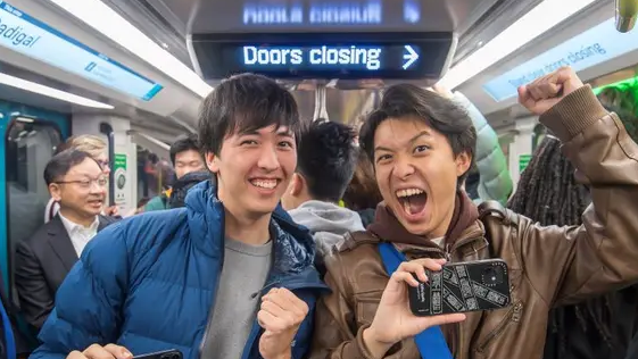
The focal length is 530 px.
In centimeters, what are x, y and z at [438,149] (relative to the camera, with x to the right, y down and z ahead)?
(36, -9, 160)

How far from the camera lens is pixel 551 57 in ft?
11.7

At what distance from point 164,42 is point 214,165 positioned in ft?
5.67

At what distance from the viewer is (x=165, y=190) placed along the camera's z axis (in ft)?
24.1

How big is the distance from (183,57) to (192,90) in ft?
4.82

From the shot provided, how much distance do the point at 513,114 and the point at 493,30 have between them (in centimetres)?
269

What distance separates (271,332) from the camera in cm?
132

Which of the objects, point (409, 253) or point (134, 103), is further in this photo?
point (134, 103)

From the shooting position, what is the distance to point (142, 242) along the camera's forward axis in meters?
1.58

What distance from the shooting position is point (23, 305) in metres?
3.47

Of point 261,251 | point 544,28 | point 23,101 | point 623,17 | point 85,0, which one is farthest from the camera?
point 23,101

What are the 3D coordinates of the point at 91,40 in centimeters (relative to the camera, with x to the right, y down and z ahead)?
(-137, -83, 318)

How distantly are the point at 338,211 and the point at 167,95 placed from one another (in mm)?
3317

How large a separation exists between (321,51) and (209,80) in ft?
2.05

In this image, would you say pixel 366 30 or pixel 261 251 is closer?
pixel 261 251

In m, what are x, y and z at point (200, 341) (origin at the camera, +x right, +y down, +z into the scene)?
(-0.34, 0.46, 1.46)

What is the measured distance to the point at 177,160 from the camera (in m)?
4.34

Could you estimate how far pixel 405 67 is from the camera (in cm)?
272

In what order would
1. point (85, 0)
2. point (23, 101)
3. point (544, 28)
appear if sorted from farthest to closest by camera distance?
point (23, 101) → point (544, 28) → point (85, 0)

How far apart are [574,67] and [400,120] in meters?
2.53

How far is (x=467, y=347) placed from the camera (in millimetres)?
1472

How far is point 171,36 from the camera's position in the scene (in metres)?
2.96
